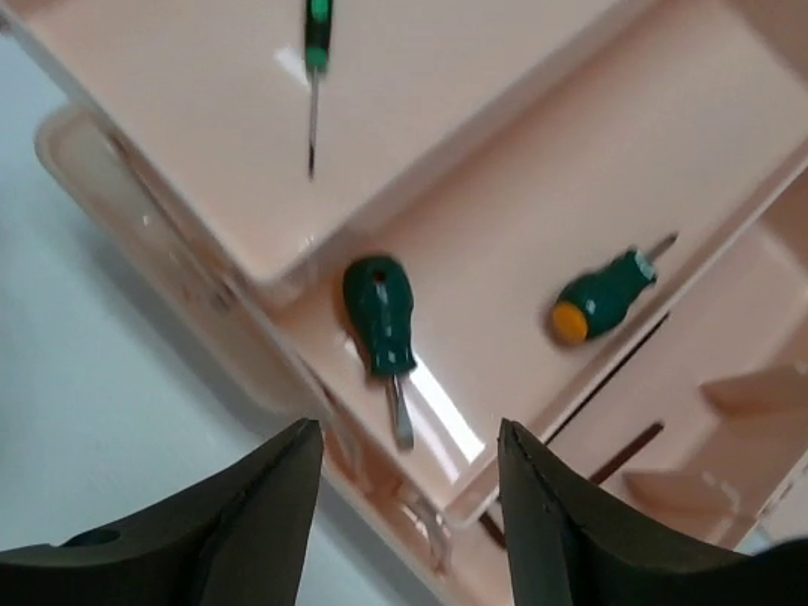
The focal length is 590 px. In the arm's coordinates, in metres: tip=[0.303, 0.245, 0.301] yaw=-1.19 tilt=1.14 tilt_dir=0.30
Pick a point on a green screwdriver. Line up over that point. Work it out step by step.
Green screwdriver: pixel (380, 320)
Spot straight below the gripper: (365, 477)
Gap right in the picture ≈ 0.001 m
Gap up in the picture ≈ 0.070 m
Picture right, in the arm's axes = (cos(yaw), sin(yaw)) = (cos(-1.19), sin(-1.19)) = (0.372, -0.928)
Picture up, in the arm's axes = (-sin(yaw), cos(yaw)) = (0.928, 0.372)
Move = gap right * picture right + gap up * picture up = 0.001 * (0.372, -0.928) + 0.070 * (0.928, 0.372) = (0.065, 0.025) m
Target = tip + move = (0.303, 0.245) + (0.065, 0.025) = (0.368, 0.270) m
Length of the move = sqrt(0.065^2 + 0.025^2) = 0.070 m
Lined up to begin with (within 0.02 m)? 0.070 >= 0.02, so no
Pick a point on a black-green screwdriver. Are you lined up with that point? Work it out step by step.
Black-green screwdriver: pixel (314, 42)
Spot straight below the gripper: (365, 477)
Gap right in the picture ≈ -0.036 m
Gap up in the picture ≈ 0.172 m
Picture right, in the arm's axes = (cos(yaw), sin(yaw)) = (cos(-1.19), sin(-1.19)) = (0.372, -0.928)
Picture up, in the arm's axes = (-sin(yaw), cos(yaw)) = (0.928, 0.372)
Move = gap right * picture right + gap up * picture up = -0.036 * (0.372, -0.928) + 0.172 * (0.928, 0.372) = (0.146, 0.097) m
Target = tip + move = (0.303, 0.245) + (0.146, 0.097) = (0.449, 0.342) m
Length of the move = sqrt(0.146^2 + 0.097^2) = 0.175 m
Lined up (within 0.02 m)? 0.175 >= 0.02, so no
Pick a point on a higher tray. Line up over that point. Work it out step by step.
Higher tray: pixel (448, 92)
Spot straight below the gripper: (365, 477)
Gap right in the picture ≈ 0.023 m
Gap up in the picture ≈ 0.160 m
Picture right, in the arm's axes = (cos(yaw), sin(yaw)) = (cos(-1.19), sin(-1.19)) = (0.372, -0.928)
Picture up, in the arm's axes = (-sin(yaw), cos(yaw)) = (0.928, 0.372)
Move = gap right * picture right + gap up * picture up = 0.023 * (0.372, -0.928) + 0.160 * (0.928, 0.372) = (0.157, 0.038) m
Target = tip + move = (0.303, 0.245) + (0.157, 0.038) = (0.460, 0.283) m
Length of the move = sqrt(0.157^2 + 0.038^2) = 0.162 m
Lined up to begin with (within 0.02 m)? 0.162 >= 0.02, so no
